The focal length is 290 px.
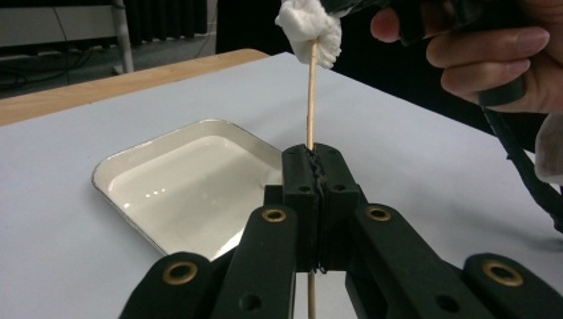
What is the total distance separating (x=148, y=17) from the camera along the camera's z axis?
2003 millimetres

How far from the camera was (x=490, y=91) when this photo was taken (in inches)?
6.87

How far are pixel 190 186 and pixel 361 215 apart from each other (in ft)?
0.697

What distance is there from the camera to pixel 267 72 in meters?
0.505

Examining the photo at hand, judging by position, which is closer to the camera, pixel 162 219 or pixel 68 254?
pixel 68 254

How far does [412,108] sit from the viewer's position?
492 mm

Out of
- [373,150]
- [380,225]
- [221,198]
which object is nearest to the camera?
[380,225]

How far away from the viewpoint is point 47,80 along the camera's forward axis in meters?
1.514

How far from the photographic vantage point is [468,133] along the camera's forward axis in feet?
1.480

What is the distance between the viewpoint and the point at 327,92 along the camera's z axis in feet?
1.577

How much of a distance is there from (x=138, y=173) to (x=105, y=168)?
2.8 cm

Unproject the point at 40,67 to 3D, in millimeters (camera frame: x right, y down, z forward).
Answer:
(-1353, -521, 1605)

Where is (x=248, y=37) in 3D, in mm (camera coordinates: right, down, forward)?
(-137, -513, 1210)

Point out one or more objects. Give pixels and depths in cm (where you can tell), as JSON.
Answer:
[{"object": "thin wooden skewer", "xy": [310, 100]}, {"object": "tray", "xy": [100, 174], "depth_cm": 23.4}, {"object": "white fluffy wad", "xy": [310, 31], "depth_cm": 13.1}]

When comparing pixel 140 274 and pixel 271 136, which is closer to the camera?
pixel 140 274

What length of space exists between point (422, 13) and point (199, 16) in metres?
2.508

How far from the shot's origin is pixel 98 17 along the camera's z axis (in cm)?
145.4

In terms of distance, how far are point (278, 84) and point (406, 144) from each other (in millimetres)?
219
